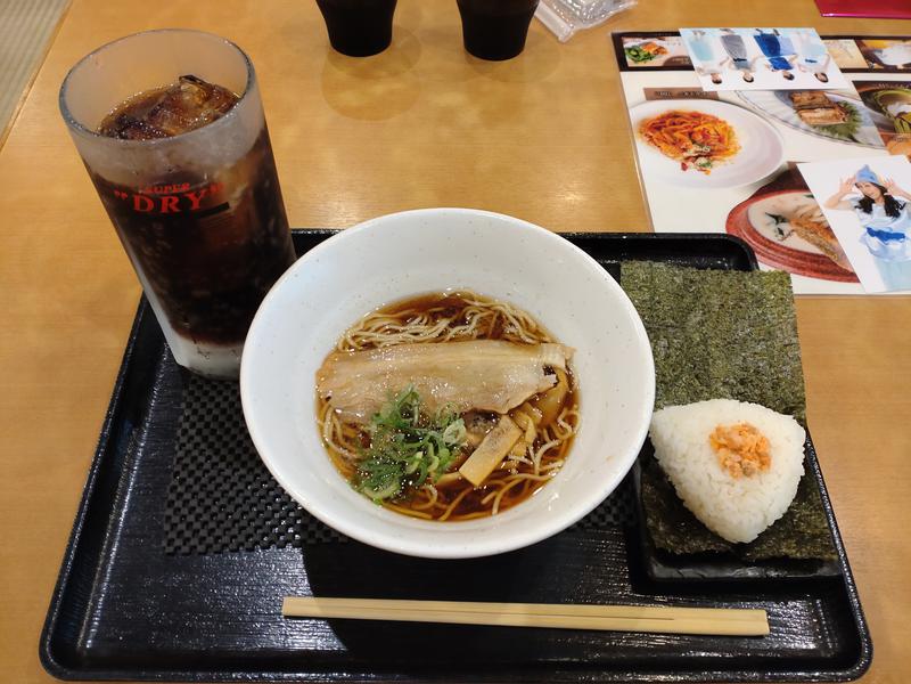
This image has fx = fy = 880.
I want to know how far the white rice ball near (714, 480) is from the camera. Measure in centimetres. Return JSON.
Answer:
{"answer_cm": 37.2}
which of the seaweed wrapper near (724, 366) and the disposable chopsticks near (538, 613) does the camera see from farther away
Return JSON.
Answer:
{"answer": "seaweed wrapper"}
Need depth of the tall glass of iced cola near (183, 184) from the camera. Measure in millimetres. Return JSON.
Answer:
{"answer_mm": 346}
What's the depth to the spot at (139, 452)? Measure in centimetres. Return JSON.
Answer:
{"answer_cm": 40.8}
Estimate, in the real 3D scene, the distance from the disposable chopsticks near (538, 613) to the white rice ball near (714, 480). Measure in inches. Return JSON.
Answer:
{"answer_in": 3.7}
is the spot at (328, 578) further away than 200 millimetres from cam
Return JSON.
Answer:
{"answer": true}
